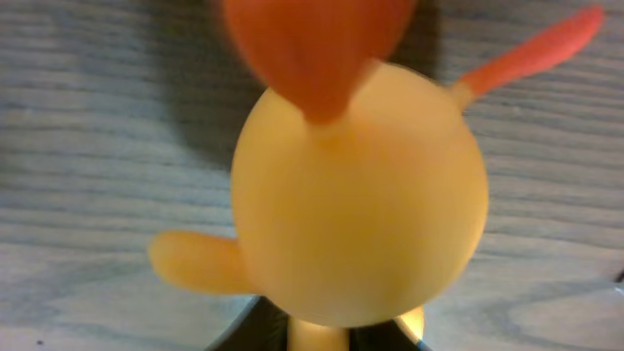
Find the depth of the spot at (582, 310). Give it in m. 0.150 meters.
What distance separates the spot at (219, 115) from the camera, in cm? 8.5 centimeters.
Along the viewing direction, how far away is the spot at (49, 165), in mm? 91 millimeters.
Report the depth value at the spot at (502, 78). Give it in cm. 8.3 centimeters.
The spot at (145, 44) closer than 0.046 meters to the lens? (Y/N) N.
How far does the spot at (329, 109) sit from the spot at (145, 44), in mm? 46 millimeters.
